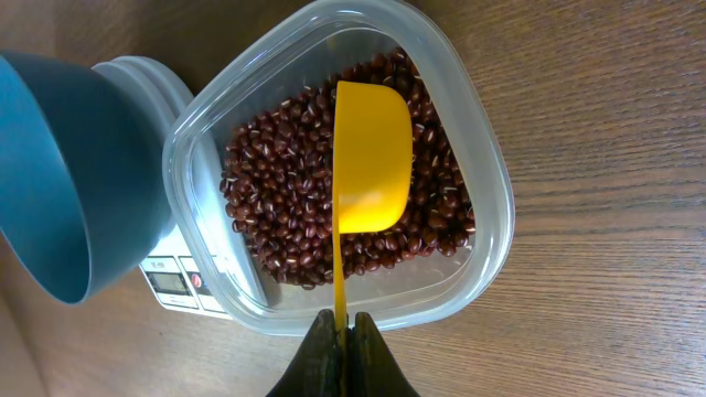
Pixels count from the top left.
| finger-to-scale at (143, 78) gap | 23.8 cm |
